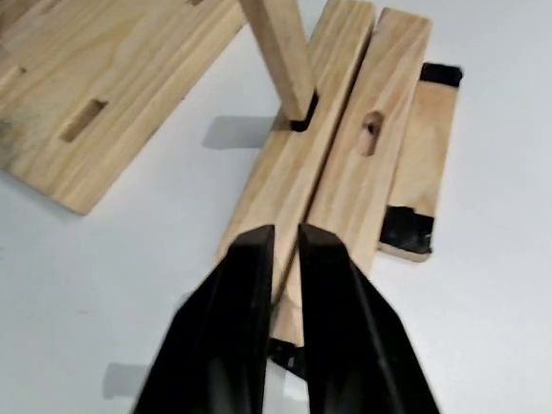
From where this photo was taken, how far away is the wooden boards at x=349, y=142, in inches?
6.3 inches or so.

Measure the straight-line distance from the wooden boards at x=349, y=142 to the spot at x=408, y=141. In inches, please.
My estimate is 1.3 inches.

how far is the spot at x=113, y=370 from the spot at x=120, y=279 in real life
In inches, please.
About 1.8 inches apart.

